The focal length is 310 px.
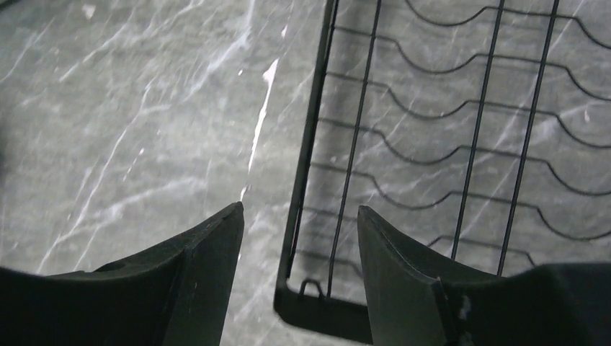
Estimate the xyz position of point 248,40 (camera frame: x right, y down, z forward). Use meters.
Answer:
(-0.055, -0.114, 0.271)

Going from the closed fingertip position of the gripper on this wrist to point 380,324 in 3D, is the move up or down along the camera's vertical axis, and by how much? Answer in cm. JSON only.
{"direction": "down", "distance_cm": 2.9}

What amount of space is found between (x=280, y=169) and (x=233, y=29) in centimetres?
12.8

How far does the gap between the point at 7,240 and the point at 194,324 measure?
33.4cm

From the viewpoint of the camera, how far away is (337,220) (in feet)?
0.89

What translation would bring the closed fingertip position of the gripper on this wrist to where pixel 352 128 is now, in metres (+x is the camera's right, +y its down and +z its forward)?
(0.041, -0.055, 0.117)

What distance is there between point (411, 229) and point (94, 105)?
1.003ft

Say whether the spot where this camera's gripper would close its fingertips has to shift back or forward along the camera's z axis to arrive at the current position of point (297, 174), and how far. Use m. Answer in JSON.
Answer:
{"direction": "forward", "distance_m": 0.123}

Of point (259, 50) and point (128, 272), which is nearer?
point (128, 272)

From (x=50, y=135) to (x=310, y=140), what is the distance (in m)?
0.24

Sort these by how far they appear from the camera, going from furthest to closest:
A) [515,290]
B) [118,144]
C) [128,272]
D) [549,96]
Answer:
[118,144]
[549,96]
[128,272]
[515,290]

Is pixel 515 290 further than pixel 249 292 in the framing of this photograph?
No

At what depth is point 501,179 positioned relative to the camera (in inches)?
10.16

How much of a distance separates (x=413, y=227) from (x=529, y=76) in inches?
6.12

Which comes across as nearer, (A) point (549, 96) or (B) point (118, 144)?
(A) point (549, 96)

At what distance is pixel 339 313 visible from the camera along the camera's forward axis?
0.23 metres

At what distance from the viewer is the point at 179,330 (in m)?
0.08

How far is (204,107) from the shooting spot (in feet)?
0.91

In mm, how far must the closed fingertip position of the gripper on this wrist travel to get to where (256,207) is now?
134

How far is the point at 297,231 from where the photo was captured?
274 millimetres

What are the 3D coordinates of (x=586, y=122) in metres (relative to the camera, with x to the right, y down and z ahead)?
(0.223, -0.040, 0.251)

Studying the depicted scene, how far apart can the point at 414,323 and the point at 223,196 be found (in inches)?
9.26

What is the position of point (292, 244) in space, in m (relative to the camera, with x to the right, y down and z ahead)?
(-0.017, 0.064, 0.274)

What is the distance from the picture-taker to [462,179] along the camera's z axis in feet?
0.85

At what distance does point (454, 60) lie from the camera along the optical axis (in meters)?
0.26

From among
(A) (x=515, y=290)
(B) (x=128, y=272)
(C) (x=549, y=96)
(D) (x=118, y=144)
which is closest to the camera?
(A) (x=515, y=290)

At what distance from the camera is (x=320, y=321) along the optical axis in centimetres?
22.5
